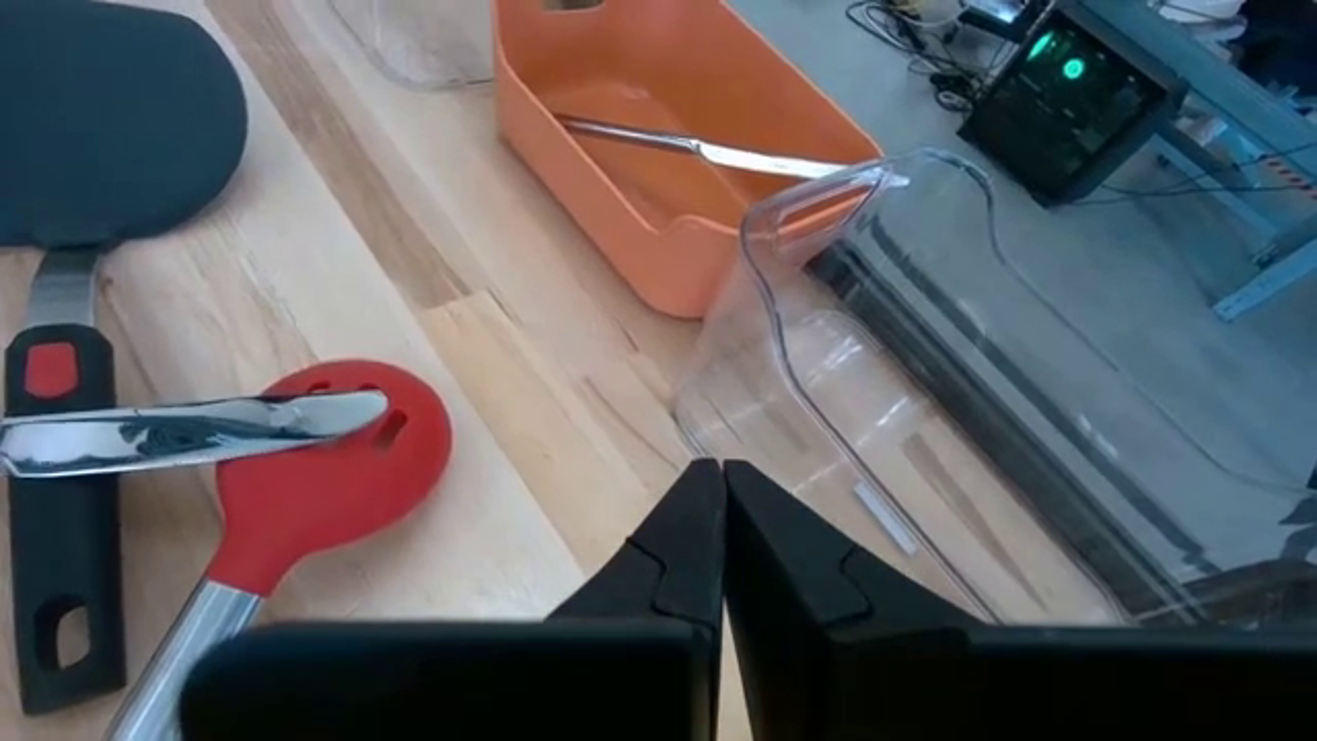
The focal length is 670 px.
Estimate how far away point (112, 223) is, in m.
0.268
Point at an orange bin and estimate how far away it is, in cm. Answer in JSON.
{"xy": [661, 64], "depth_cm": 42.9}
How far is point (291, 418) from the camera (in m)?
0.212
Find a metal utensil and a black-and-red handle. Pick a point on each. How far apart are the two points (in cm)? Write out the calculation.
Metal utensil: at (108, 441), depth ≈ 19.8 cm
Black-and-red handle: at (66, 569), depth ≈ 19.0 cm
Gap across the image ≈ 3.6 cm
Depth gap = 19.8 − 19.0 = 0.8 cm
Straight-line distance = √(gap across the image² + depth gap²) = √(3.6² + 0.8²) = 3.7 cm
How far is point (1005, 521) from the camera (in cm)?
34.7
